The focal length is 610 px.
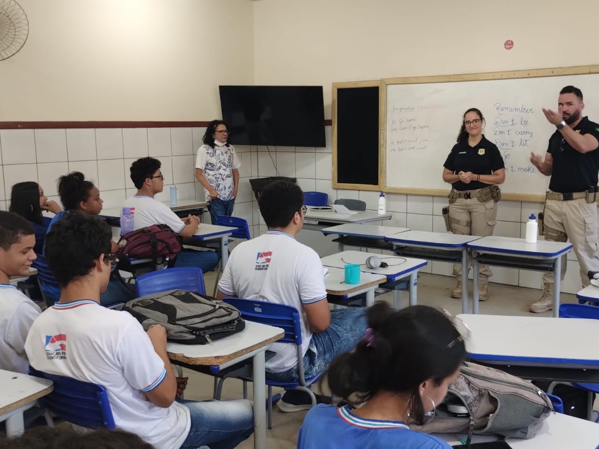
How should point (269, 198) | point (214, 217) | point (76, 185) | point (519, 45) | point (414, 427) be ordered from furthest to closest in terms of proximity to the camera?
1. point (214, 217)
2. point (519, 45)
3. point (76, 185)
4. point (269, 198)
5. point (414, 427)

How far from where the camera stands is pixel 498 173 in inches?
201

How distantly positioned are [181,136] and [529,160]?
3631mm

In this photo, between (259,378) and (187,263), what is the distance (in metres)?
2.47

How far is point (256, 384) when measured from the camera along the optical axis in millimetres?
2264

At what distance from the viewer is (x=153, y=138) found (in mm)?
6430

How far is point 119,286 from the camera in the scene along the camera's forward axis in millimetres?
3932

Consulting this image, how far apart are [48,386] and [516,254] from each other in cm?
298

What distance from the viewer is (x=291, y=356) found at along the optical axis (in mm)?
2646

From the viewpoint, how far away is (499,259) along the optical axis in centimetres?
416

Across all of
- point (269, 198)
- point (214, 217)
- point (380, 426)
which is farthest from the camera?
point (214, 217)

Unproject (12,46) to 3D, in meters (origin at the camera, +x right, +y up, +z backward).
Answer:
(-2.43, 1.51, -5.21)

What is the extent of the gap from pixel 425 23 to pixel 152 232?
12.0 ft

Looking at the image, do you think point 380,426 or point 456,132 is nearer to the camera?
point 380,426

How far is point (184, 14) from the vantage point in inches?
262

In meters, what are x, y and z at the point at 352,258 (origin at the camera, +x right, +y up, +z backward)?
(0.34, -0.22, -3.82)

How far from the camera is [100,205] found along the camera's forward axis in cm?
447

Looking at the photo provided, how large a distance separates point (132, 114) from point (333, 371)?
17.6 ft

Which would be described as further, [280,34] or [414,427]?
[280,34]

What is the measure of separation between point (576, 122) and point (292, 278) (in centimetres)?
296

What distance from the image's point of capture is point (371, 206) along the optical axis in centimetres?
677

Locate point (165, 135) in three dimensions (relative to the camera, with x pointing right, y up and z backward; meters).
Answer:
(-1.44, 0.95, -6.55)

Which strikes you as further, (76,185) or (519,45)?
(519,45)
